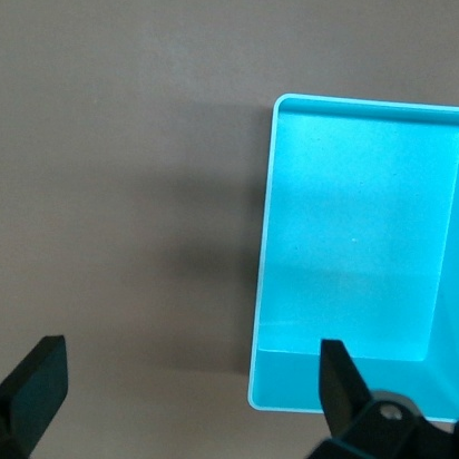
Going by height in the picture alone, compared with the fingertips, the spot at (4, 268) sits higher.
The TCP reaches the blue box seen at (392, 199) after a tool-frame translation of 21.1 cm to the right, 1.2 cm up and 34.4 cm forward.
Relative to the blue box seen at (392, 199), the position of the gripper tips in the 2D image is lower.
